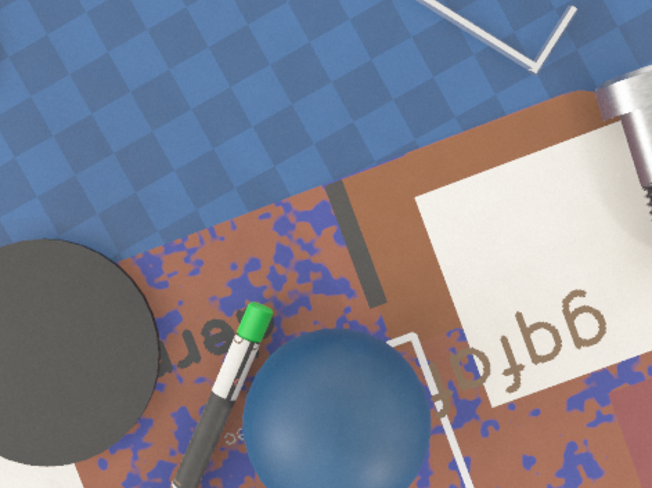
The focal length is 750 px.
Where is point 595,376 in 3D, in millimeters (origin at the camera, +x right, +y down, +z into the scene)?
(107, 53, 299)

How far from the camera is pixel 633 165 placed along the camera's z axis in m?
0.295

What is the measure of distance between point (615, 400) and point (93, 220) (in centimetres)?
22.0

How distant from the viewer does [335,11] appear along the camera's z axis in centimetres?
29.5

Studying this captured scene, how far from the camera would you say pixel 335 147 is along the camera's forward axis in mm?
297

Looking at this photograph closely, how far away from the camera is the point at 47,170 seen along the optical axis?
11.75 inches

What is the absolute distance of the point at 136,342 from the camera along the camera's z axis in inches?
11.66

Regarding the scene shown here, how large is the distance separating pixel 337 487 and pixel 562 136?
160mm

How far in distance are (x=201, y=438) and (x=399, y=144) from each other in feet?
0.457

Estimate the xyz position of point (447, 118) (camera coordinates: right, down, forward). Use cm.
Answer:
(4.8, -5.0, 29.6)

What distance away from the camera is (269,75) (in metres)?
0.296

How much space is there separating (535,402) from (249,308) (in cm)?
11.9

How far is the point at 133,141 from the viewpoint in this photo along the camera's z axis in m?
0.298

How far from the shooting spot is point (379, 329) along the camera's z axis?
299 millimetres
